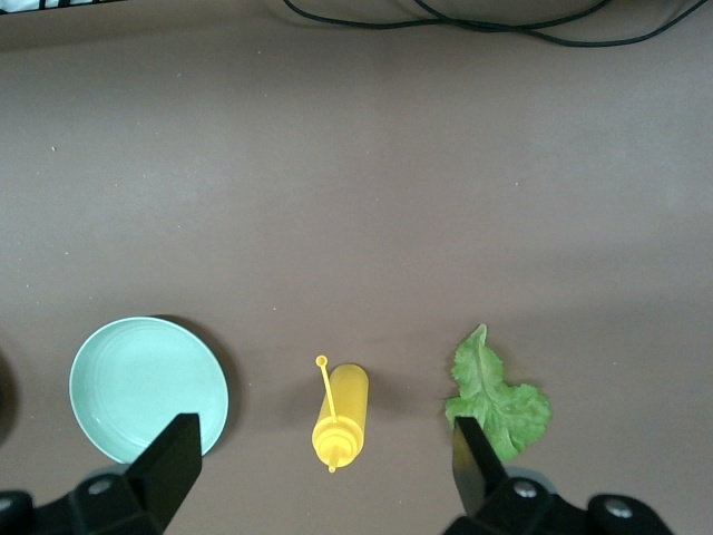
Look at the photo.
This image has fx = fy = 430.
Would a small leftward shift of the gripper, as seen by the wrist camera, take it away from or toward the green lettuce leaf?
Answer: away from
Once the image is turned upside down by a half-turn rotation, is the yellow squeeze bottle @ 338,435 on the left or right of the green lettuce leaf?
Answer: right
